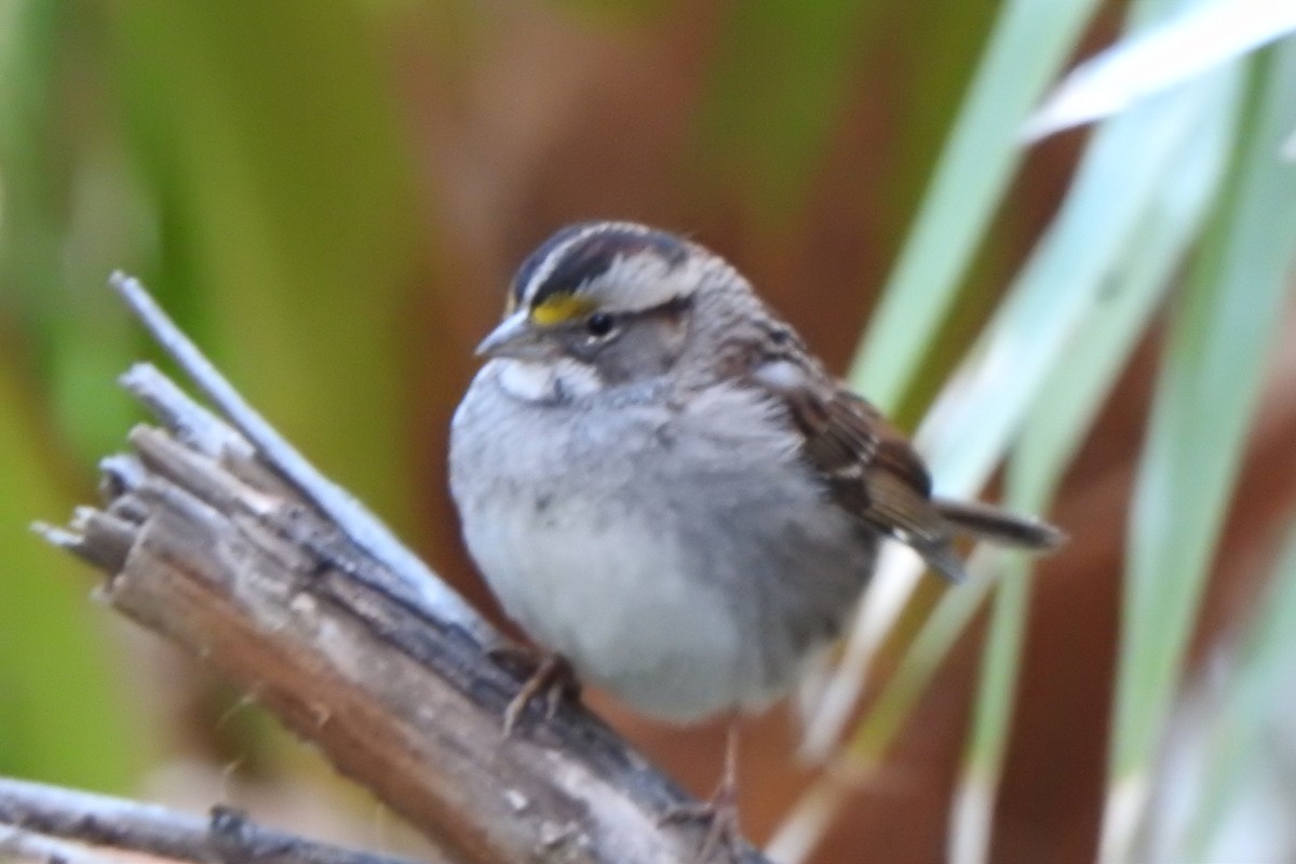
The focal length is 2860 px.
> How wide does the hand have to open to take the bird at [682, 481] in mm? No need to be exact.
Around 72 millimeters, I'd say.
> How far back from the lens is the bird at [682, 481] in mm? No need to be exact.
That's 414 millimeters.
